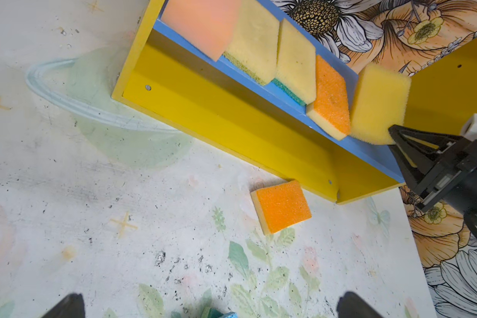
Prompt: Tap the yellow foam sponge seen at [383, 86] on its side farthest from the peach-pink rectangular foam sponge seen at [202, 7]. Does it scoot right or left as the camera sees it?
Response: left

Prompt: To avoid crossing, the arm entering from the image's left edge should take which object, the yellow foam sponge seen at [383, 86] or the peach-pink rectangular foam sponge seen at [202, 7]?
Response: the peach-pink rectangular foam sponge

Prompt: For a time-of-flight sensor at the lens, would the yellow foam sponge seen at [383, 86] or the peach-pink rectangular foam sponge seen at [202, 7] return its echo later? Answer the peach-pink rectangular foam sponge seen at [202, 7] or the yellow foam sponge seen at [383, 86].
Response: the yellow foam sponge

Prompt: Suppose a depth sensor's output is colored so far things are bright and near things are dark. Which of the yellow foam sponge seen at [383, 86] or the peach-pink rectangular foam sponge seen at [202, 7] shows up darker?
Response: the peach-pink rectangular foam sponge

